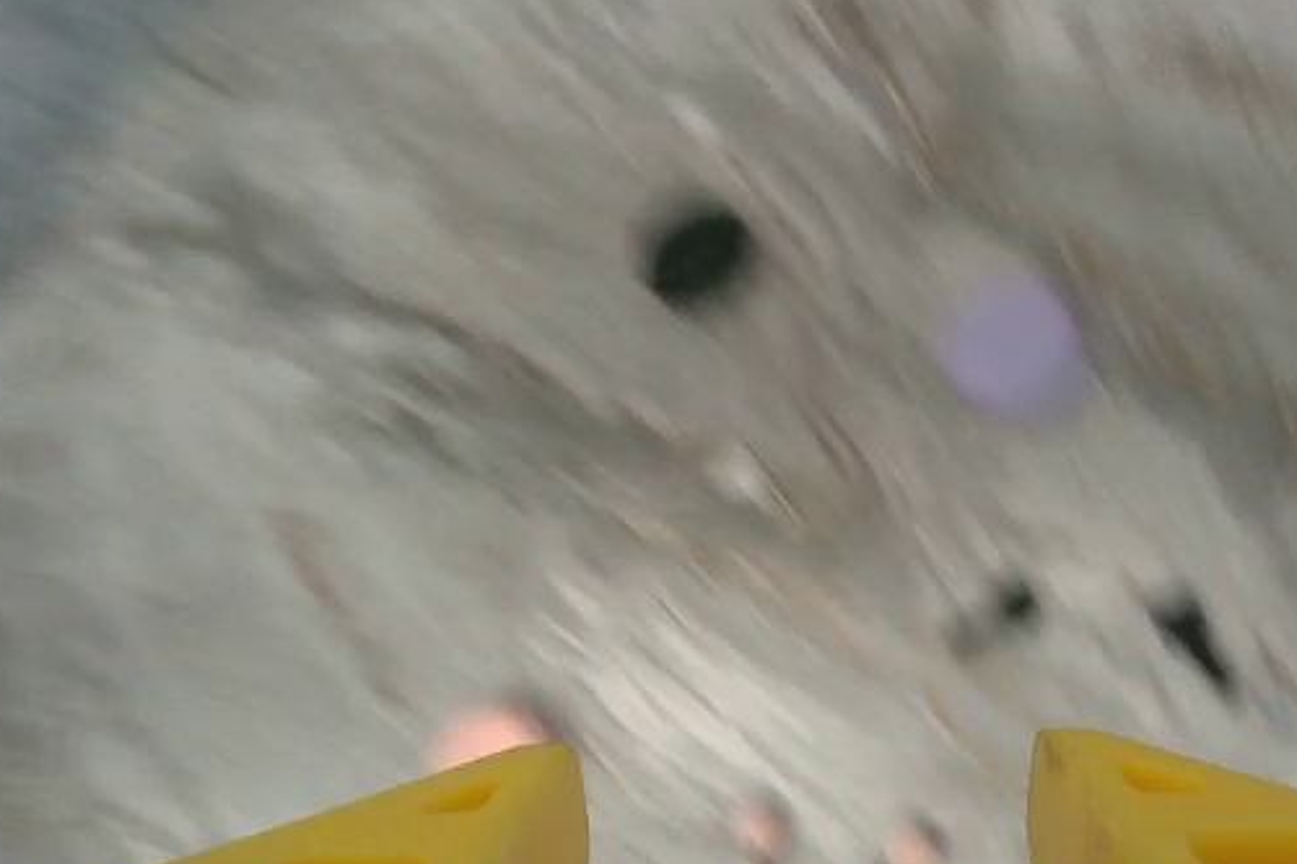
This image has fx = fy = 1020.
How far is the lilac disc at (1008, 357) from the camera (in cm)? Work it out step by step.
Actual size ≈ 4.6 cm
Endpoints: (961, 389), (1071, 316)
Size in the image = sqrt((1071 - 961)^2 + (389 - 316)^2) = 132 px
Depth = focal length * actual size / size in the image = 1020 * 4.6 / 132 = 35.5 cm
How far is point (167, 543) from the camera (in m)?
0.48
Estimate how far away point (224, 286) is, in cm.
53.7
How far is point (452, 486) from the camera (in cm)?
43.5
